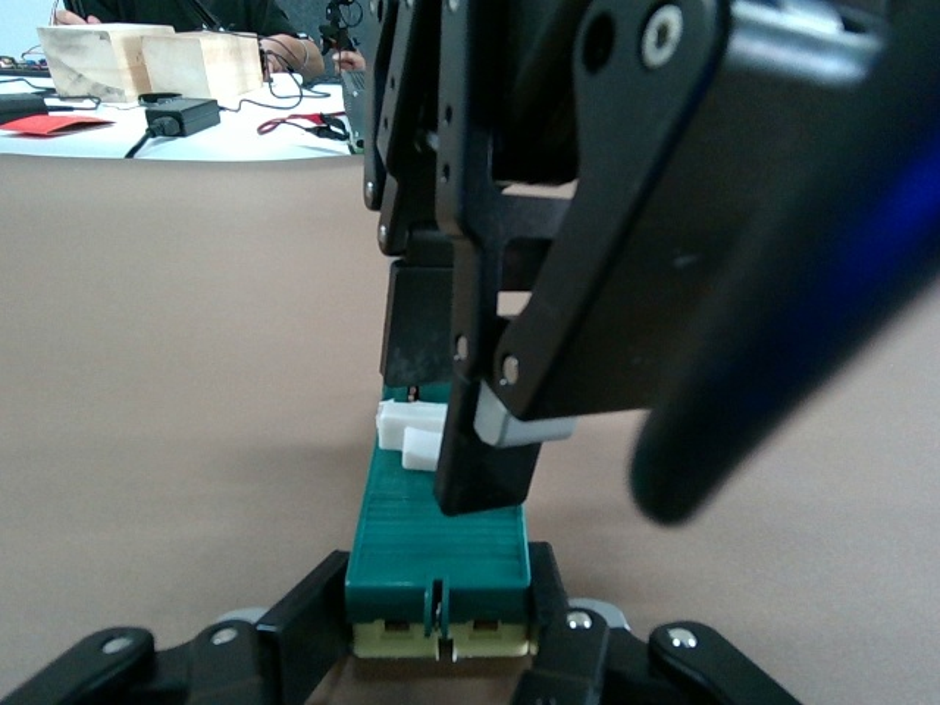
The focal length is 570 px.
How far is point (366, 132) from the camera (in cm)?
16.1
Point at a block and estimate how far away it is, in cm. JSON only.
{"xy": [197, 65], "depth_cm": 86.9}
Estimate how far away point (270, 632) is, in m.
0.111
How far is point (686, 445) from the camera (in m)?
0.075
